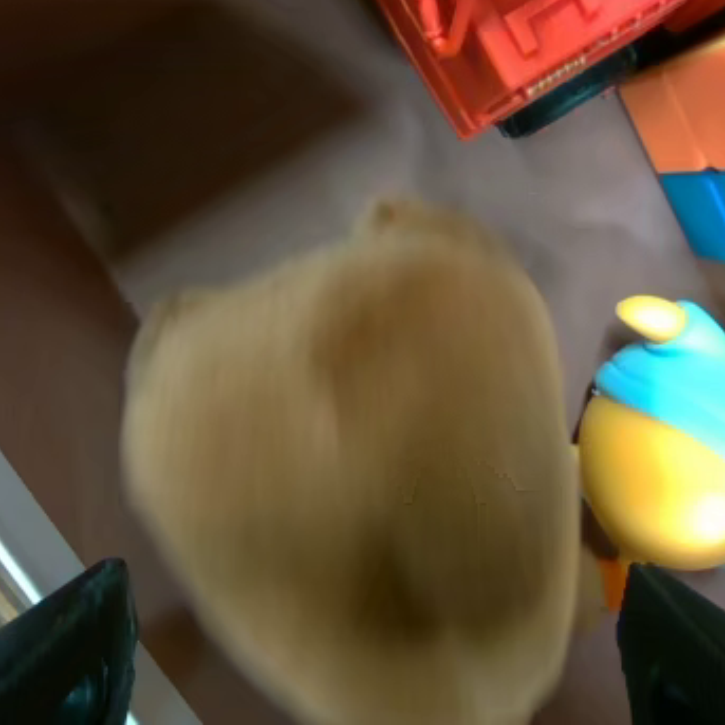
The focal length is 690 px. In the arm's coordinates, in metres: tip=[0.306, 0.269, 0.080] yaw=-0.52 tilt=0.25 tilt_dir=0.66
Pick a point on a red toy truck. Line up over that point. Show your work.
Red toy truck: at (508, 28)
Going straight down, the gripper lands at: (351, 406)
Offset right in the image ≈ 0.020 m
Offset up in the image ≈ 0.078 m
Image right, in the arm's axes = (cos(yaw), sin(yaw)) = (cos(-0.52), sin(-0.52)) = (0.868, -0.497)
Image up, in the arm's axes = (-sin(yaw), cos(yaw)) = (0.497, 0.868)
Move = offset right × image right + offset up × image up = 0.020 × (0.868, -0.497) + 0.078 × (0.497, 0.868) = (0.056, 0.058) m
Goal = tip + move = (0.306, 0.269) + (0.056, 0.058) = (0.362, 0.327) m
Length of the move = √(0.056² + 0.058²) = 0.081 m
Lined up to begin with (within 0.02 m)? 0.081 ≥ 0.02, so no
